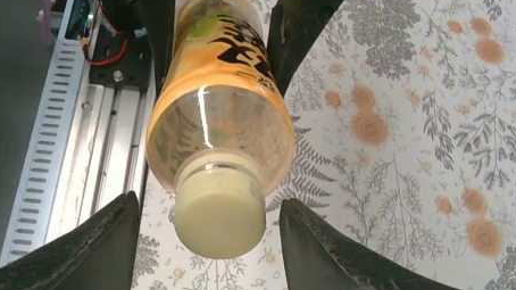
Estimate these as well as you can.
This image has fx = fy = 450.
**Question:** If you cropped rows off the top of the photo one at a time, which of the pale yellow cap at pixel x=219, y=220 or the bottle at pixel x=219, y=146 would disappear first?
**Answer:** The bottle.

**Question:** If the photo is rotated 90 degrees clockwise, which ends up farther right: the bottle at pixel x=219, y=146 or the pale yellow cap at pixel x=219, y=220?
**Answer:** The bottle.

